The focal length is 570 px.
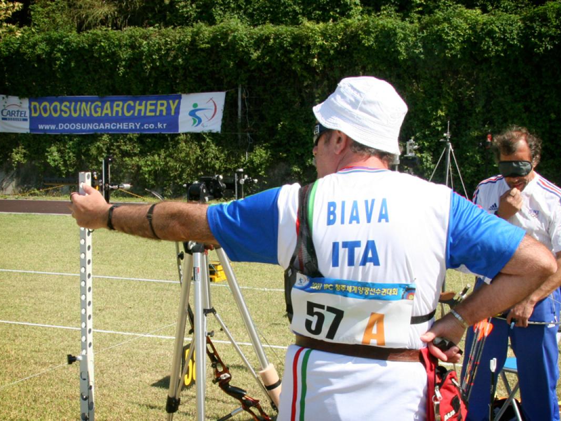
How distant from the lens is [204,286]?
147 inches

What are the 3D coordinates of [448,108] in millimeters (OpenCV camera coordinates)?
(5533, -3373, 18728)

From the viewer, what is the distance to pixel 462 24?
17992mm

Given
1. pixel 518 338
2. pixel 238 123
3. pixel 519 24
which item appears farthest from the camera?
pixel 238 123

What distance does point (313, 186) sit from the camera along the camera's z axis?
6.21 feet

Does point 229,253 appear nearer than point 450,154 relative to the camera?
Yes

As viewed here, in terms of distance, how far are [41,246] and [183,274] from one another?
31.1 ft

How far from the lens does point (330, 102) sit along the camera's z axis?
2.03 metres

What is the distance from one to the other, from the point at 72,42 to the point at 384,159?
23.1m

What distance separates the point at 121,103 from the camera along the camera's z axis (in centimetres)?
2223

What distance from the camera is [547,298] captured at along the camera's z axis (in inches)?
139

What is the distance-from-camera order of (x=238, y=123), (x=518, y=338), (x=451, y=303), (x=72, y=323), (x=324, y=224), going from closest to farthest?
1. (x=324, y=224)
2. (x=451, y=303)
3. (x=518, y=338)
4. (x=72, y=323)
5. (x=238, y=123)

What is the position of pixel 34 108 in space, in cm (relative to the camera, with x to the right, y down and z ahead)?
(-997, -413, 2321)

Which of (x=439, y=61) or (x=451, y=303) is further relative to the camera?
(x=439, y=61)

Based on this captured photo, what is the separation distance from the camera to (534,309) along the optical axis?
3485mm

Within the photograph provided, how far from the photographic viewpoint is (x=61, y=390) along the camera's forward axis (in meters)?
4.81

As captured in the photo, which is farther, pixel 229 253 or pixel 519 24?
pixel 519 24

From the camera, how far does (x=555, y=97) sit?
17.6 meters

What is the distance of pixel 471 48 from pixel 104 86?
1374 centimetres

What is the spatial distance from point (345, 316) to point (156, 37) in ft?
71.0

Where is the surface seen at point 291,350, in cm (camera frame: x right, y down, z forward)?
(4, 48, 198)

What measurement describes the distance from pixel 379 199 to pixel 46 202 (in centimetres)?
2130

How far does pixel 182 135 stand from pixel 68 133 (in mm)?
5091
